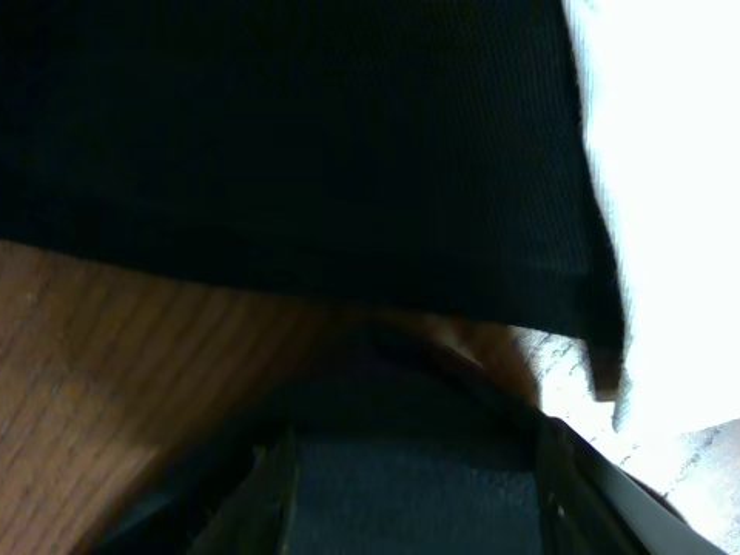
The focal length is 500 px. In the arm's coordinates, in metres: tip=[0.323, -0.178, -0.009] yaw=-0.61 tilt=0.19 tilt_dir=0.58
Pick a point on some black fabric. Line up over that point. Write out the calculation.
Black fabric: pixel (309, 147)
Going straight down, the gripper lands at: (413, 446)
Error right in the image ~ -0.016 m
Error up in the image ~ 0.057 m
Image right, in the arm's axes = (cos(yaw), sin(yaw)) = (cos(-0.61), sin(-0.61)) = (0.820, -0.573)
Image up, in the arm's axes = (-sin(yaw), cos(yaw)) = (0.573, 0.820)
Move = error right * image right + error up * image up = -0.016 * (0.820, -0.573) + 0.057 * (0.573, 0.820) = (0.020, 0.056) m
Target = tip + move = (0.323, -0.178) + (0.020, 0.056) = (0.343, -0.122) m
Distance to move = sqrt(0.020**2 + 0.056**2) = 0.059 m
Lined up to begin with (within 0.02 m)? 0.059 >= 0.02, so no
